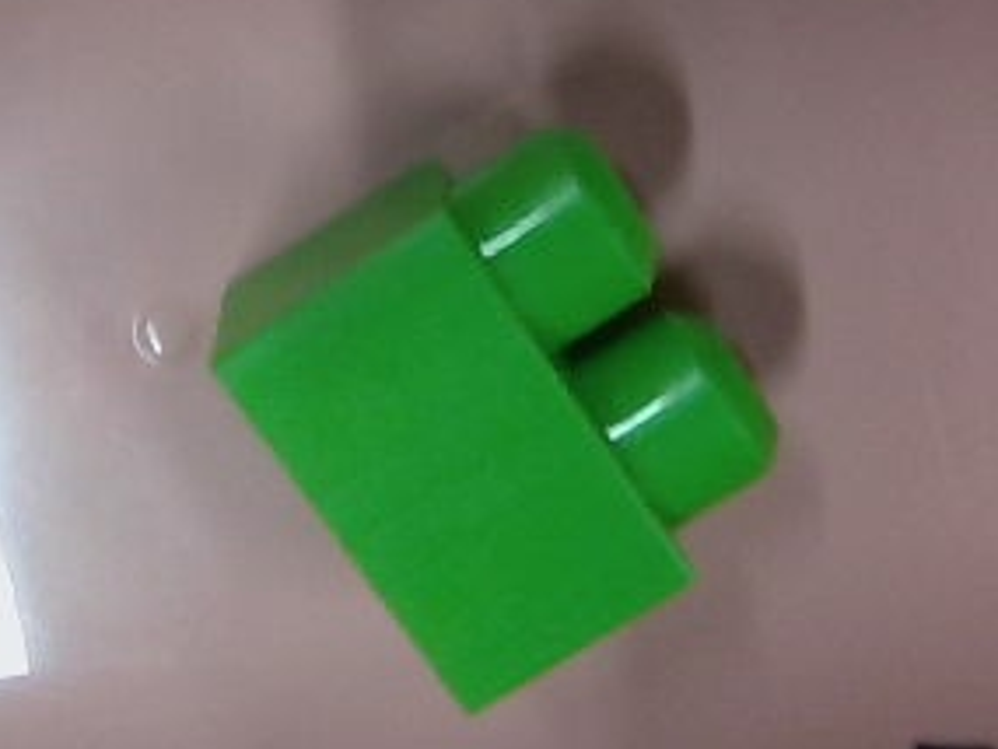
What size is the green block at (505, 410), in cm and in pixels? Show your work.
True span ≈ 6.9 cm
Edge pixels: (368, 199), (637, 613)
Apparent span = √((637 − 368)² + (613 − 199)²) = 494 px
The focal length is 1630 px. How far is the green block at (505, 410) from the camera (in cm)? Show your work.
Distance from the camera = focal length × true span / apparent span = 1630 × 6.9 / 494 = 22.8 cm
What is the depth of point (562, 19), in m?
0.238
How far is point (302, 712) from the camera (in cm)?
26.9
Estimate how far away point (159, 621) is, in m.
0.266
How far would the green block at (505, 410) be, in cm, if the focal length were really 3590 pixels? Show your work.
Distance from the camera = focal length × true span / apparent span = 3590 × 6.9 / 494 = 50.1 cm
